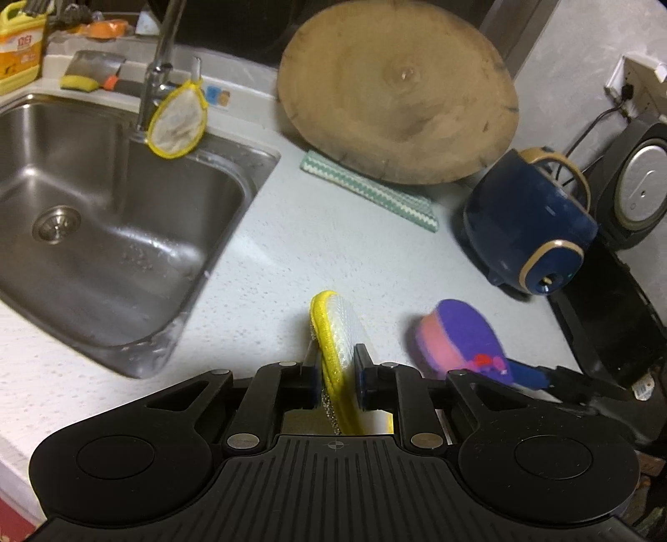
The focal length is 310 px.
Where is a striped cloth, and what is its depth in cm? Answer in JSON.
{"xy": [371, 192], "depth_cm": 45.3}
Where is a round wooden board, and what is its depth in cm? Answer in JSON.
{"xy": [396, 92], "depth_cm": 42.2}
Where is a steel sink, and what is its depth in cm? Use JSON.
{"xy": [104, 234], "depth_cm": 45.1}
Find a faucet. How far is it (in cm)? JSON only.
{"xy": [161, 75], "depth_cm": 34.8}
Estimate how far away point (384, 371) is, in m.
0.11
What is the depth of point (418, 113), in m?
0.43
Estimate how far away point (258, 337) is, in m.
0.23
